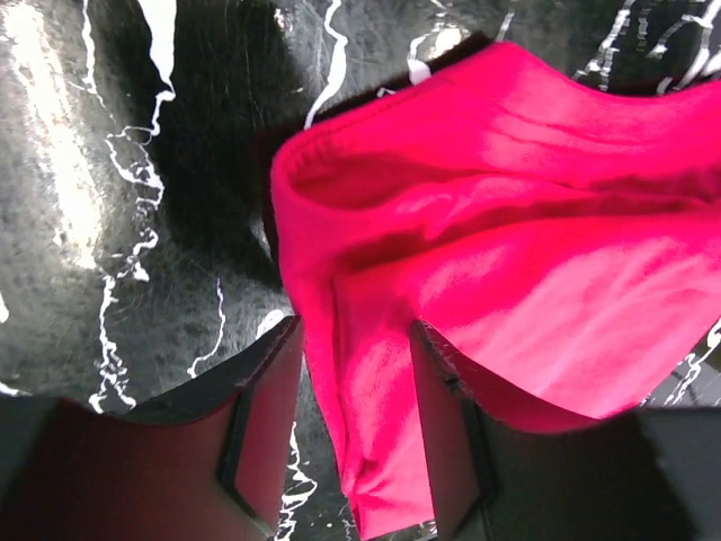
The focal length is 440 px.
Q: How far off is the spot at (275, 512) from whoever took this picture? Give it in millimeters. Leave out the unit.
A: 108
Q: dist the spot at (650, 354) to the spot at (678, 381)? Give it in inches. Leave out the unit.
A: 6.8
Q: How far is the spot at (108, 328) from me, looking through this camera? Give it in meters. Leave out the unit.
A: 0.138
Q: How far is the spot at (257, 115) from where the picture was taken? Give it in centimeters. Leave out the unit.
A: 11.7
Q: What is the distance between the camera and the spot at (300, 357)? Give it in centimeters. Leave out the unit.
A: 14.1
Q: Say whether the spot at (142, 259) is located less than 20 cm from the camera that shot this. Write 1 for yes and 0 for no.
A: 1
